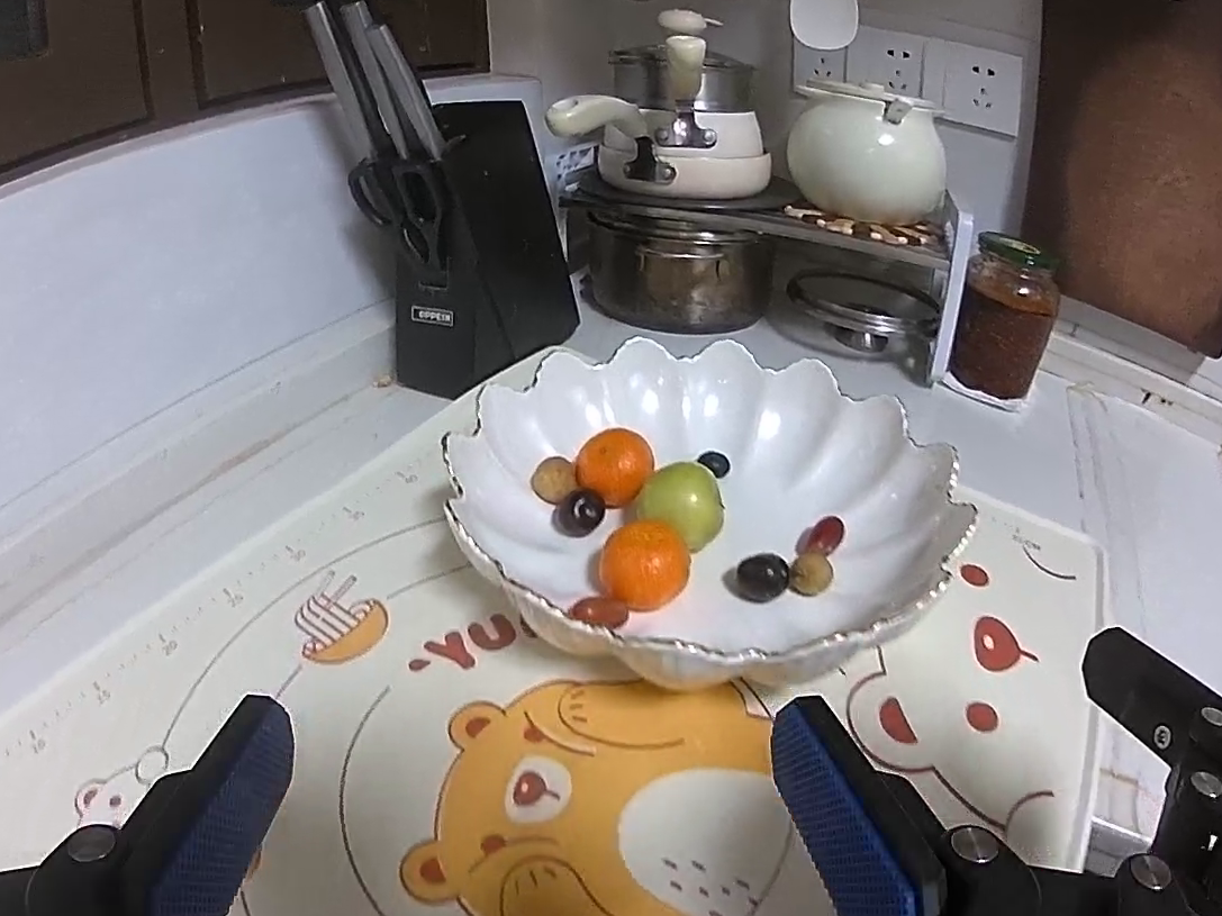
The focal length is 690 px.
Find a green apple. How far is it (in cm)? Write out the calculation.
Location: (681, 506)
Edge pixels: (649, 480), (722, 525)
Size in pixels = sqrt((722 - 649)^2 + (525 - 480)^2) = 86 px
True size ≈ 4.6 cm
Distance from the camera = focal length * true size / size in pixels = 690 * 4.6 / 86 = 36.9 cm
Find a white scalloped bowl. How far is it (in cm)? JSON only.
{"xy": [852, 449], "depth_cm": 41.0}
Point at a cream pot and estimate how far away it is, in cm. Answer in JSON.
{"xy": [867, 160], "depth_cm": 50.2}
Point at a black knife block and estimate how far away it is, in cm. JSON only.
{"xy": [482, 250], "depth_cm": 48.8}
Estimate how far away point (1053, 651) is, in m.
0.307
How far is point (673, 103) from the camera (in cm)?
54.3
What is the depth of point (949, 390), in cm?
56.1
